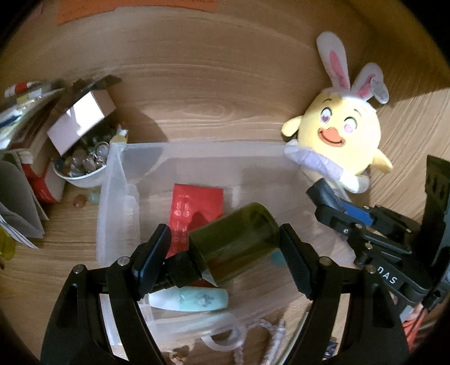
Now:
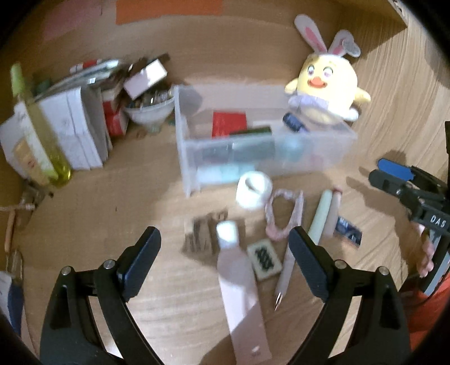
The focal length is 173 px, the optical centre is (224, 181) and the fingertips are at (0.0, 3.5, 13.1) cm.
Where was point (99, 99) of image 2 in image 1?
[16, 159]
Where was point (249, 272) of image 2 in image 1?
out of view
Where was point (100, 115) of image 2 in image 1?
[19, 181]
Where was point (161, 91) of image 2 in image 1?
[101, 140]
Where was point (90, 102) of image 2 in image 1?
[1, 171]
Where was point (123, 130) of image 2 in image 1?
[56, 197]
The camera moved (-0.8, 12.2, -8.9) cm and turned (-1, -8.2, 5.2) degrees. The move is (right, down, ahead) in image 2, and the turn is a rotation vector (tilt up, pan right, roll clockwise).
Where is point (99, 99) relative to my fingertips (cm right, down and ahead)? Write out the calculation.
Same point in image 1: (16, 159)
Lens distortion: too large to triangulate
Depth: about 18.9 cm
Right of the camera: about -19.0 cm
Down from the camera: about -12.6 cm
Offset = (right, down, depth) - fingertips = (-19.0, -12.6, 18.9) - (0.0, 3.5, 13.1) = (-19.0, -16.1, 5.8) cm
Between the fingers? no
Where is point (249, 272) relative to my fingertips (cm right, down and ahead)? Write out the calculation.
Same point in image 1: out of view, so can't triangulate
Depth: about 13.6 cm
Right of the camera: about 2.1 cm
Down from the camera: about 8.0 cm
Offset = (right, down, depth) - fingertips = (2.1, 8.0, 13.6) - (0.0, 3.5, 13.1) = (2.1, 4.5, 0.5) cm
Between the fingers? no
